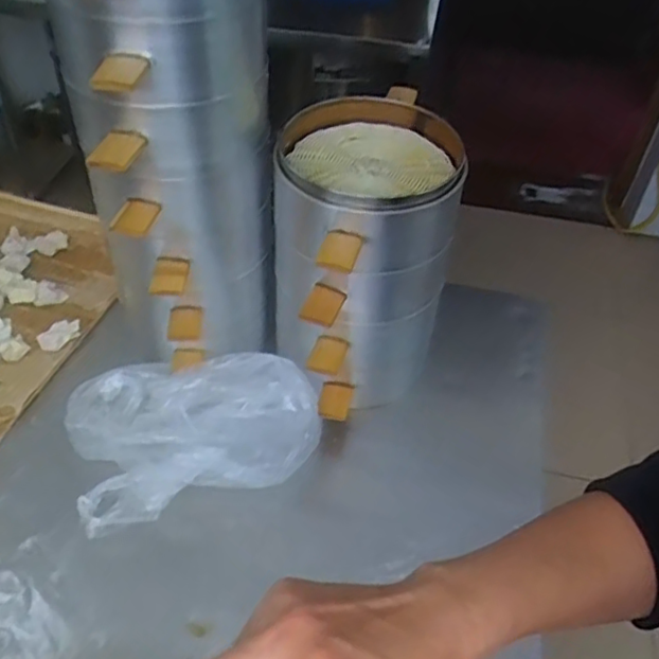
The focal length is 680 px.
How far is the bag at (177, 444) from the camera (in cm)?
69.4
